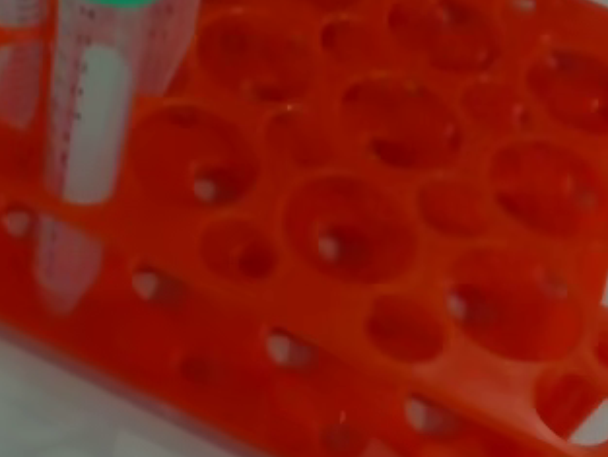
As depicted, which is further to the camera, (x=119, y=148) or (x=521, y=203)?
(x=521, y=203)

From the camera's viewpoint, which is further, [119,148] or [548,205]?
[548,205]

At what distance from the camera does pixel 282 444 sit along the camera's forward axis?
10.26 inches

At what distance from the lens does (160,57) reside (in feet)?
0.831

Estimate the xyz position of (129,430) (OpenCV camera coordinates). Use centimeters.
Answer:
(-3.9, 4.5, 26.2)

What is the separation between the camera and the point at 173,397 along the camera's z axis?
0.261 m

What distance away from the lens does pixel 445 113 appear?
0.909 ft

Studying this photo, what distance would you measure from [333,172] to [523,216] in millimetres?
48

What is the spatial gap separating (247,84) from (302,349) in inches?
2.49

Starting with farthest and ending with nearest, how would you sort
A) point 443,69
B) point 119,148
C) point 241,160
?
point 443,69 > point 241,160 > point 119,148

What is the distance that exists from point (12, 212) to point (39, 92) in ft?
0.133

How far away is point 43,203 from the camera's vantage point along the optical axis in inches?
9.02

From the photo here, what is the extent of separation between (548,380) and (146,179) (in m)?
0.092

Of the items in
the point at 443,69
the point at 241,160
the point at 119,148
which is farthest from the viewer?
the point at 443,69

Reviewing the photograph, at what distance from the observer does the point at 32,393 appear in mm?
261

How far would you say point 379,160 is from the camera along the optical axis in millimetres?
263

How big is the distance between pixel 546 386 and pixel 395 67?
85 mm

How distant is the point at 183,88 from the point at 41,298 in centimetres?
5.7

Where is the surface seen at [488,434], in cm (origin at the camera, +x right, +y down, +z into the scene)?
(4.2, 4.7, 27.6)

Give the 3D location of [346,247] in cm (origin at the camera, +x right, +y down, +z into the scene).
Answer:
(0.9, 0.4, 26.6)

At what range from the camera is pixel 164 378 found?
263 millimetres

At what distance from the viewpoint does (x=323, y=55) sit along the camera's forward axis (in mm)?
277
